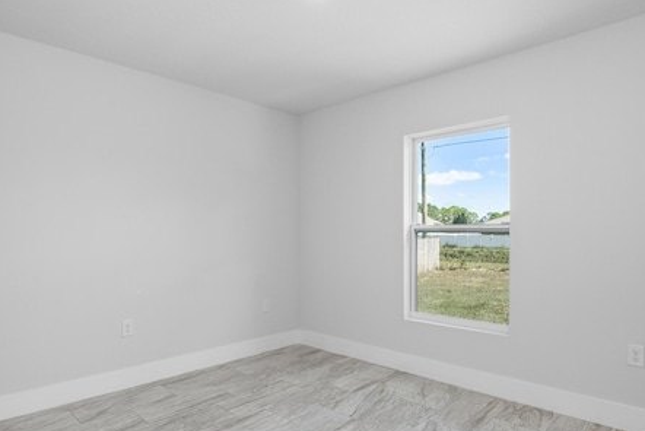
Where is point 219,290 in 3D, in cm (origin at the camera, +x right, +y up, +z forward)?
(-91, -67, 382)

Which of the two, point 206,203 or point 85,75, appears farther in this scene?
point 206,203

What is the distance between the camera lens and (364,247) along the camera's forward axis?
153 inches

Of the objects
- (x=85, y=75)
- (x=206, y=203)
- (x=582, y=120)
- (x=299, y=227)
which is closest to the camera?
(x=582, y=120)

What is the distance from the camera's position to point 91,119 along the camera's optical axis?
3.17 meters

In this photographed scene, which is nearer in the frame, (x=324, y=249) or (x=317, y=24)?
(x=317, y=24)

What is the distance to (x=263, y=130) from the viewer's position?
426cm

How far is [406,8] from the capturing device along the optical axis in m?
2.45

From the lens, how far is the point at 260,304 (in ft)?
13.5

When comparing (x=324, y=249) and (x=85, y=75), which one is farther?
(x=324, y=249)

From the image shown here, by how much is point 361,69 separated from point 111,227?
2190 millimetres

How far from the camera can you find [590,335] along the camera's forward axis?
8.25ft

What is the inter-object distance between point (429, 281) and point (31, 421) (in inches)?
116

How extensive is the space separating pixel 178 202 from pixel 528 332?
9.35ft

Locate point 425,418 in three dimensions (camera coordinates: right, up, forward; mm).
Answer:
(652, -1286, 2573)

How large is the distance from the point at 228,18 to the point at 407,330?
2608 mm

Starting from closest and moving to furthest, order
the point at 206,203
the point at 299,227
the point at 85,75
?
the point at 85,75 → the point at 206,203 → the point at 299,227

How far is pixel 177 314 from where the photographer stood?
3522mm

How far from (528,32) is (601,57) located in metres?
0.46

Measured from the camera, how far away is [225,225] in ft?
12.8

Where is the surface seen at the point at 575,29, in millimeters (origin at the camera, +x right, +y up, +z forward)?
(1551, 1124, 2619)

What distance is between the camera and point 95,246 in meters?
3.13

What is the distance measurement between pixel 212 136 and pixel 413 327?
7.83 feet
